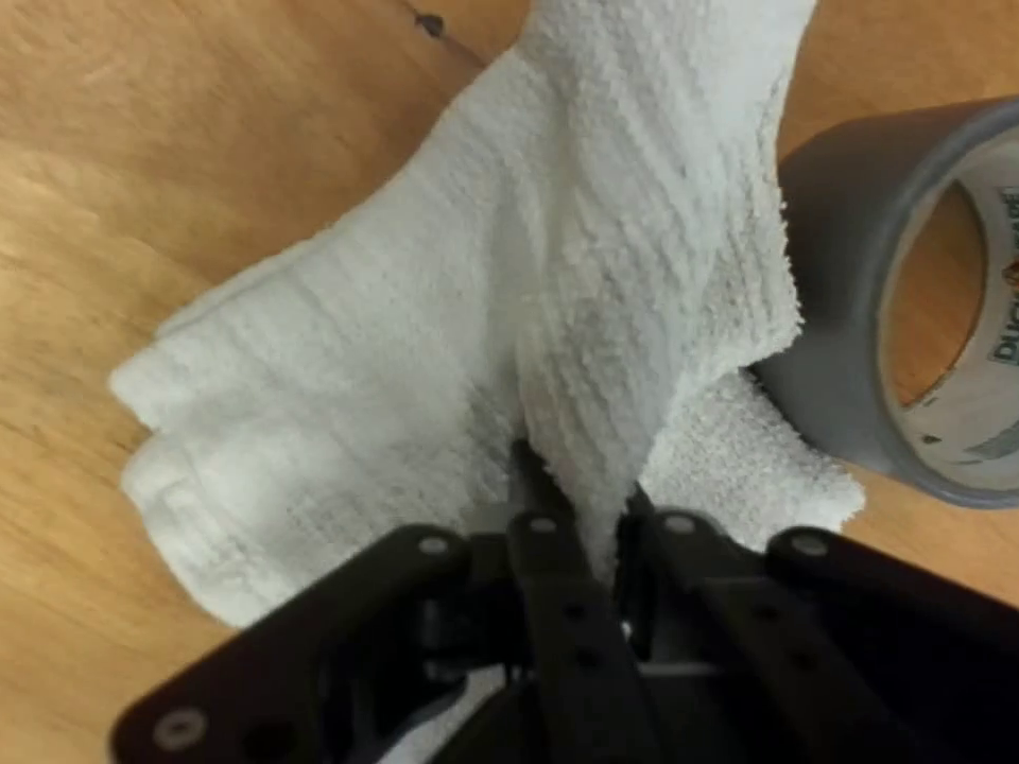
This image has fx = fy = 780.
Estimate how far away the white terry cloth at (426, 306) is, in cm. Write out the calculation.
True size ~ 13.3 cm
Edges: (148, 347), (784, 255)
Size in the image = sqrt((784 - 148)**2 + (347 - 255)**2) = 643 px
Depth = focal length * true size / size in the image = 780 * 13.3 / 643 = 16.1 cm
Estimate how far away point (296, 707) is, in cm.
8.9
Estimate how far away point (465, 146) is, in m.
0.158
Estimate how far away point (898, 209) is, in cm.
15.8
